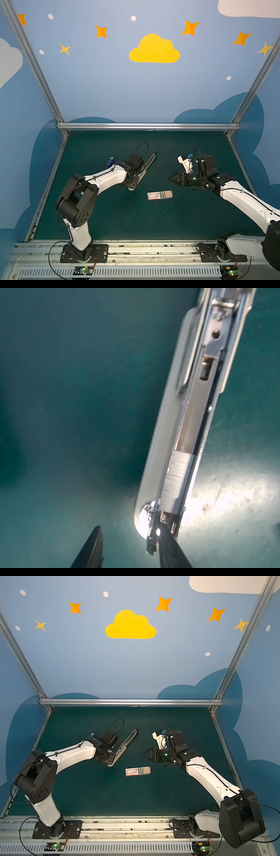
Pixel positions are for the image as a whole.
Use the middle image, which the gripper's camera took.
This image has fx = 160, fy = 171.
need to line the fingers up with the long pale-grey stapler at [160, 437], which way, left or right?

Right

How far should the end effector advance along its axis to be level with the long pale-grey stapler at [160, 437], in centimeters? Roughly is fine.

~4 centimeters

